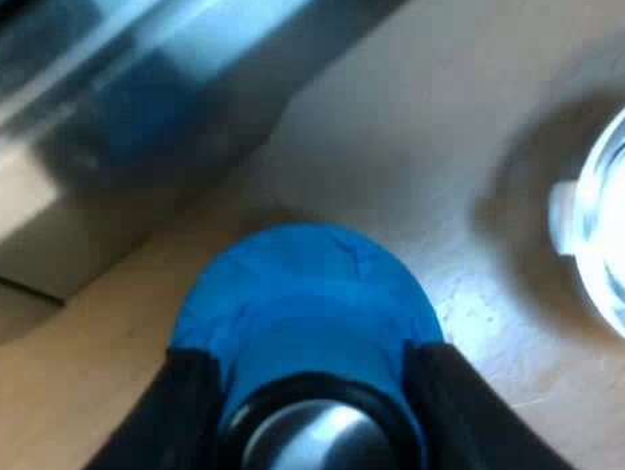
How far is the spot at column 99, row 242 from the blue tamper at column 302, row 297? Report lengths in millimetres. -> 56 millimetres.
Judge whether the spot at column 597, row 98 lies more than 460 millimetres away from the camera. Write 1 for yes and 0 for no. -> 0
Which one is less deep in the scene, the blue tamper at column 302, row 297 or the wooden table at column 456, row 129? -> The blue tamper.
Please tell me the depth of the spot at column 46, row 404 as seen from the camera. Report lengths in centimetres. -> 18.4 centimetres.
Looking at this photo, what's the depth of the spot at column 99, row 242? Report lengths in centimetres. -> 16.1 centimetres.
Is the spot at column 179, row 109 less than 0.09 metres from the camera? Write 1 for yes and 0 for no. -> 0
